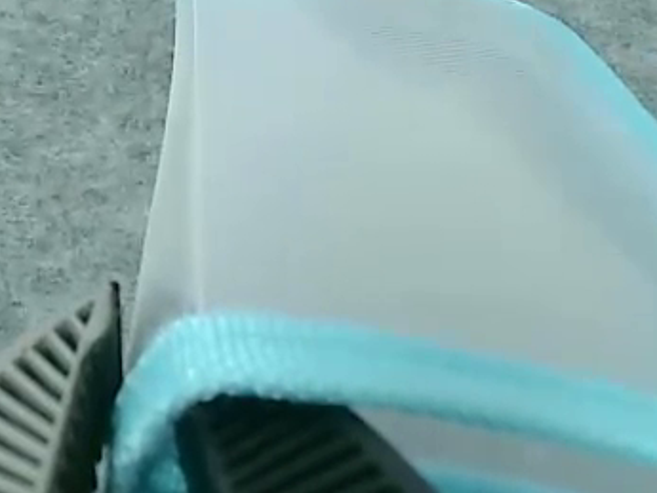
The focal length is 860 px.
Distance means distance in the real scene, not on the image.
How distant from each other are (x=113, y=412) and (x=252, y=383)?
25 mm

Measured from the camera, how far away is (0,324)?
20.3 centimetres

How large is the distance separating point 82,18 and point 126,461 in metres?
0.181

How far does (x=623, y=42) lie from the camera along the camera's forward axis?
0.291 metres

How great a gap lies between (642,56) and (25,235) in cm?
20.3

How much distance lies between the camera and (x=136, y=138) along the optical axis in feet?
0.774

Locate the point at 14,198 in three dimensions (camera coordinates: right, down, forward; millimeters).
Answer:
(-83, -12, 220)

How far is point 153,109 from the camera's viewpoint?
0.242m

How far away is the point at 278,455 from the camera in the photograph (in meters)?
0.097

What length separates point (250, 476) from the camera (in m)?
0.094

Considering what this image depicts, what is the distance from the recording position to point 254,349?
0.103m

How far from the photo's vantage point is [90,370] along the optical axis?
11.0cm

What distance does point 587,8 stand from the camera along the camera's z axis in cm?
29.6

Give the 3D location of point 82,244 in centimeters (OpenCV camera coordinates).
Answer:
(-6.3, 0.0, 21.7)

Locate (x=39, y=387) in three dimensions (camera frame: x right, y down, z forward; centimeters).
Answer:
(-3.5, 1.7, 10.3)

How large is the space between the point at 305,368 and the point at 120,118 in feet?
0.509
